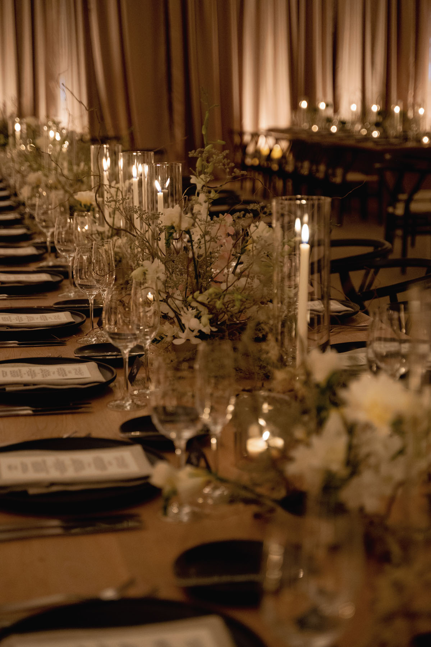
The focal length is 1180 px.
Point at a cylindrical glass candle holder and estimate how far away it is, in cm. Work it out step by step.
Position in the image: (301, 275)
Edge pixels: (299, 365), (302, 195)
Span in pixels = √((302 - 299)² + (365 - 195)²) = 170 px
Actual span ≈ 28.2 cm
Depth = focal length × actual span / span in pixels = 1180 × 28.2 / 170 = 195.7 cm
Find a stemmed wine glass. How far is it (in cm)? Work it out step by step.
Position in the image: (176, 418)
Edge pixels: (168, 358), (182, 520)
Span in pixels = √((182 - 168)² + (520 - 358)²) = 163 px
Actual span ≈ 22.0 cm
Depth = focal length × actual span / span in pixels = 1180 × 22.0 / 163 = 159.3 cm
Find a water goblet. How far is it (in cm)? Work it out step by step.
Position in the image: (214, 389)
Edge pixels: (214, 341), (215, 472)
Span in pixels = √((215 - 214)² + (472 - 341)²) = 131 px
Actual span ≈ 17.6 cm
Depth = focal length × actual span / span in pixels = 1180 × 17.6 / 131 = 158.5 cm
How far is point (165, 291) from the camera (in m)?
2.131
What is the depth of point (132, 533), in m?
1.577
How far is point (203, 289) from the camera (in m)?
2.180
